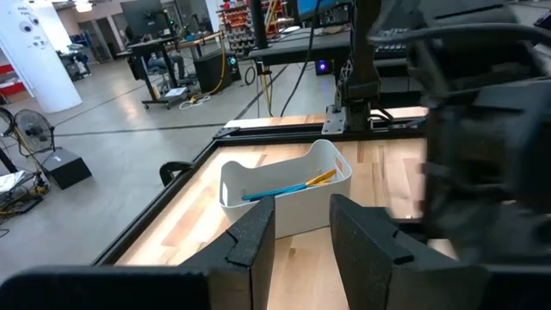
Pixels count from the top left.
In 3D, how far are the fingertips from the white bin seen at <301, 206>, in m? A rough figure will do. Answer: approx. 0.29 m
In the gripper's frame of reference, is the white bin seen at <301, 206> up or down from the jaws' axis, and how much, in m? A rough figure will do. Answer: down: 0.14 m
